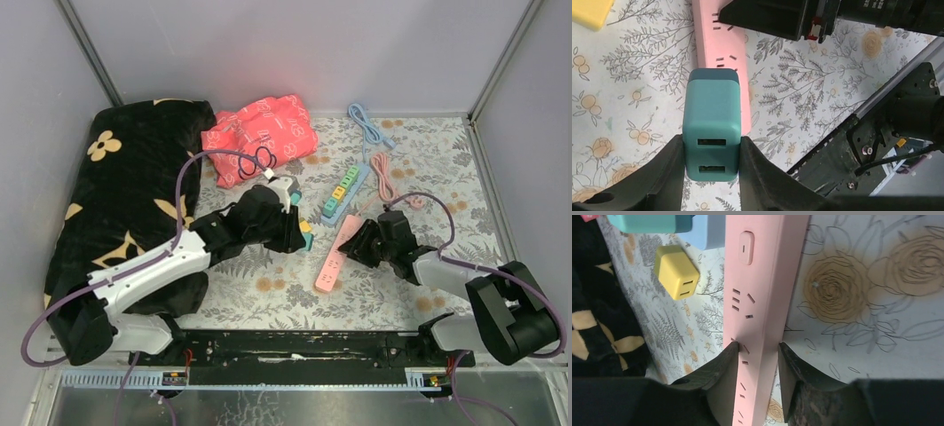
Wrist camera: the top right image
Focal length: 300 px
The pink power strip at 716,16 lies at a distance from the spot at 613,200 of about 24 centimeters.
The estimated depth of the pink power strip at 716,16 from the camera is 28 centimeters.
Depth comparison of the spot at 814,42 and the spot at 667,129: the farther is the spot at 814,42.
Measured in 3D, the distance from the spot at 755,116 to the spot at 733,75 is 20 centimeters.
